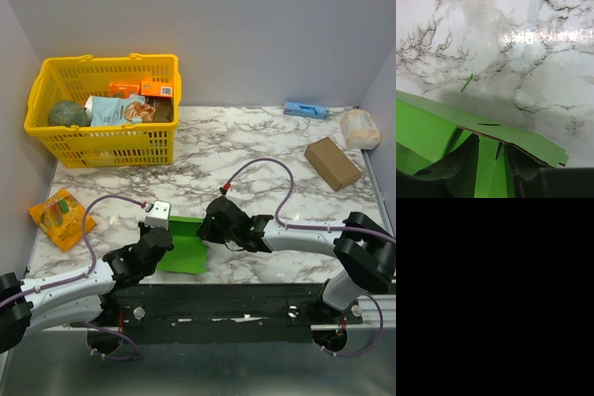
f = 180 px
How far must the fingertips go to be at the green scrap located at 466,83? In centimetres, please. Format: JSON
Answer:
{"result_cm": 8.7}
